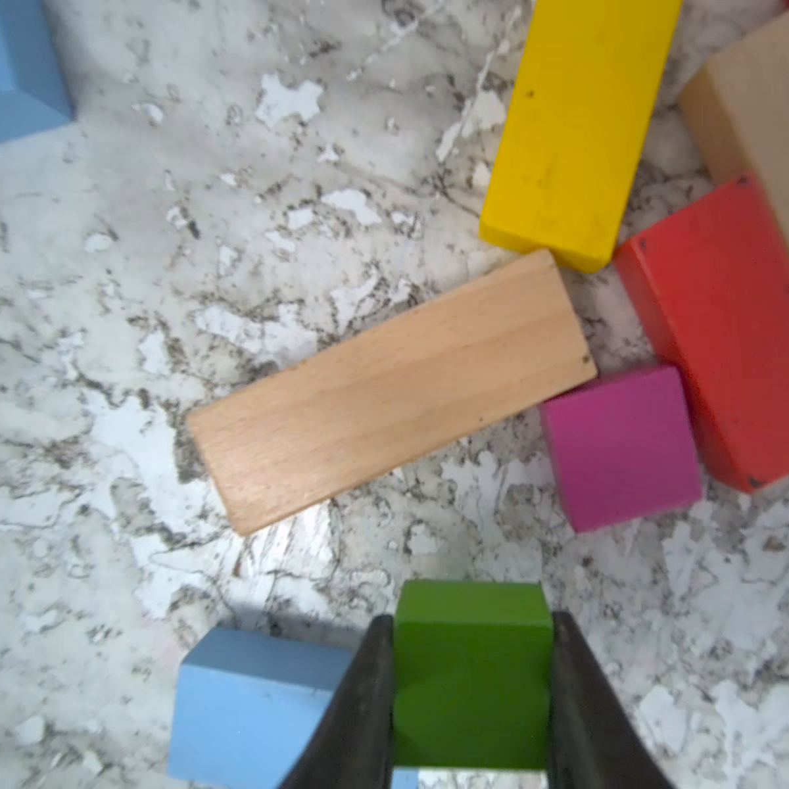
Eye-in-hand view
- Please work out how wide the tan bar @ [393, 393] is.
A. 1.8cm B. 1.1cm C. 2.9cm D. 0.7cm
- C.
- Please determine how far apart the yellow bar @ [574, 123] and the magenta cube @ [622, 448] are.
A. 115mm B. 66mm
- B.
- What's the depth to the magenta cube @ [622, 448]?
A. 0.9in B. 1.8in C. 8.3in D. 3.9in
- D.
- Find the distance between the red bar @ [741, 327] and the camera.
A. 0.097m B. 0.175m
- A.
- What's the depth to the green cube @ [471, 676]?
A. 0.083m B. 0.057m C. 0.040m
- A.
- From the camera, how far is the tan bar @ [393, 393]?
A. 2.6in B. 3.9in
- B.
